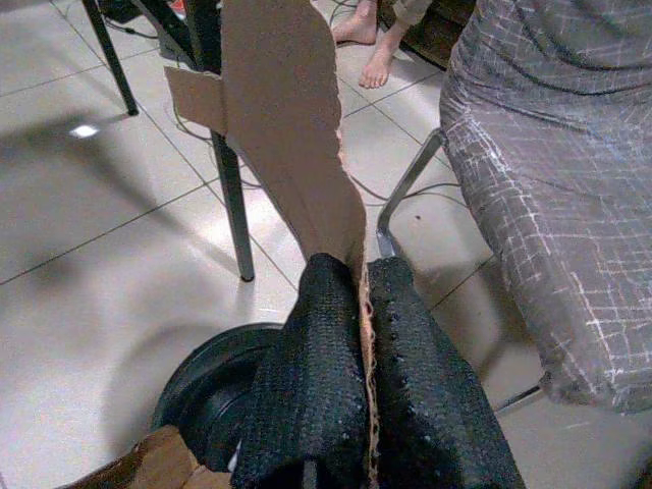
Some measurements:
The range from the camera to the surface at (219, 82) is 0.160m.
The direct distance between the bin near (209, 383) and the surface at (131, 428) works out to 0.226m.
The offset in depth of the surface at (122, 132) relative to the bin near (209, 383) is 0.465m.
In camera coordinates, the surface at (34, 448) has a depth of 0.655m.
